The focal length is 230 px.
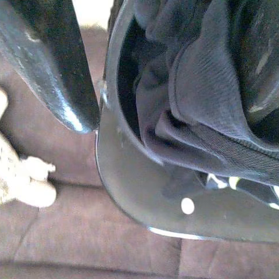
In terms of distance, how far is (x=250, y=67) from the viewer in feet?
0.230

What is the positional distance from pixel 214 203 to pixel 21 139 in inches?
23.83

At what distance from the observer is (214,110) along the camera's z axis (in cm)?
7.9

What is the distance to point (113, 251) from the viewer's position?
84.8cm

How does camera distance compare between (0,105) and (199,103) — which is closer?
(199,103)

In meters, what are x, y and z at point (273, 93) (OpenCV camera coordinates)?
(0.039, -0.013, 0.066)

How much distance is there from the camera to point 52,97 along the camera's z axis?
7.1cm

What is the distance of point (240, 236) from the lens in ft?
1.087

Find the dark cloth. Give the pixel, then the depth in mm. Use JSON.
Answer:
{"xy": [214, 98], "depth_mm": 79}

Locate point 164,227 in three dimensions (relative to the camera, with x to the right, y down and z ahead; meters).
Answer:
(0.038, 0.134, 0.350)

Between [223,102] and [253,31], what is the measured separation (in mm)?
23

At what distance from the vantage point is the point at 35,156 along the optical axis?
0.773m

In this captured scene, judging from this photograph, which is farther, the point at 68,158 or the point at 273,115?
the point at 68,158

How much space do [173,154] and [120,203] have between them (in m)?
0.252

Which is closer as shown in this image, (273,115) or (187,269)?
(273,115)

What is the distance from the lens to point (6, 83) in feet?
1.989

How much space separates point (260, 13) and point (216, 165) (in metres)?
0.063

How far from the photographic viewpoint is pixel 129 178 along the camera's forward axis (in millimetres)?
347
